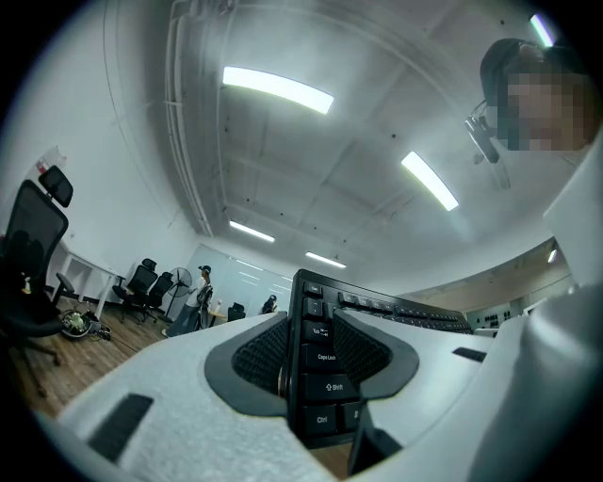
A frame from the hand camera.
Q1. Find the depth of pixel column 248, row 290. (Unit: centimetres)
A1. 374 cm

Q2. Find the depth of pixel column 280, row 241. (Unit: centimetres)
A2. 485 cm

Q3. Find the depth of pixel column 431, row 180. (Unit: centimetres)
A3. 130 cm

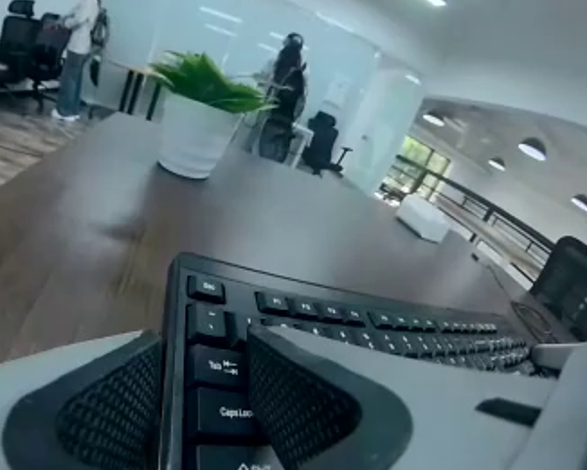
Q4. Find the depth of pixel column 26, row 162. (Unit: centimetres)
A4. 115 cm

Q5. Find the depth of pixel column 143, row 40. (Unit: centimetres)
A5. 271 cm

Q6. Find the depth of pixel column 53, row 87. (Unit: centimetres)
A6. 232 cm

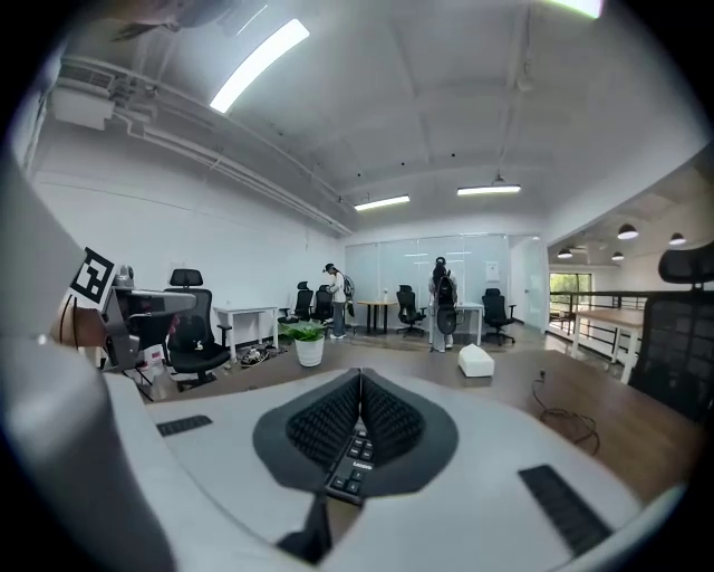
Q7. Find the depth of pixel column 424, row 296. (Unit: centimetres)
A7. 381 cm

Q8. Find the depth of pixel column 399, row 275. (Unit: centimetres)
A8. 412 cm

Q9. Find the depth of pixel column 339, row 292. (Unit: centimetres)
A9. 323 cm

